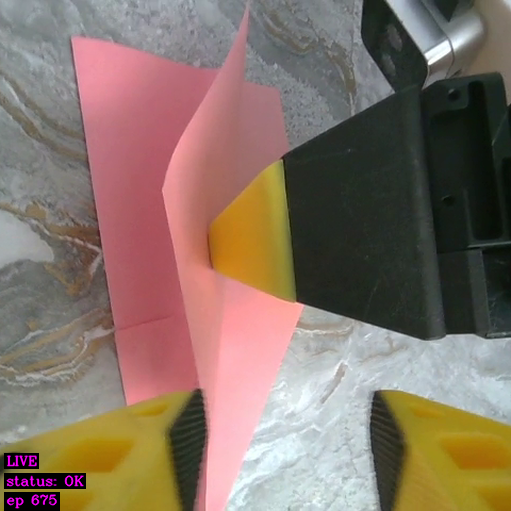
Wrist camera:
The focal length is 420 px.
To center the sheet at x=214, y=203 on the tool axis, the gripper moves 27mm to the left and 23mm up.
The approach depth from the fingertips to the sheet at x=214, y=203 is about 78mm.
